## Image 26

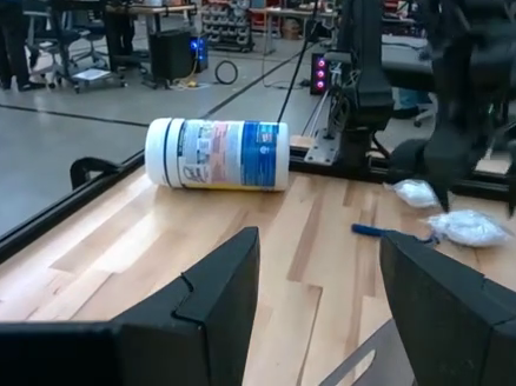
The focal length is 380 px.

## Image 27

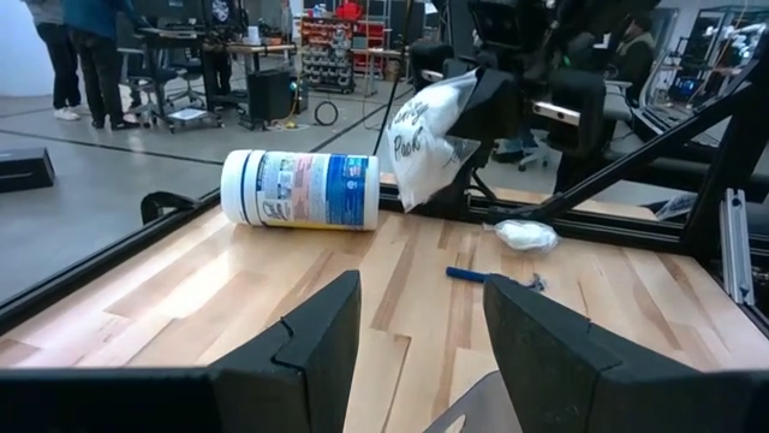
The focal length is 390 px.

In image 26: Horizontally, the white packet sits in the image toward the right.
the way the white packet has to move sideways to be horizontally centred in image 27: left.
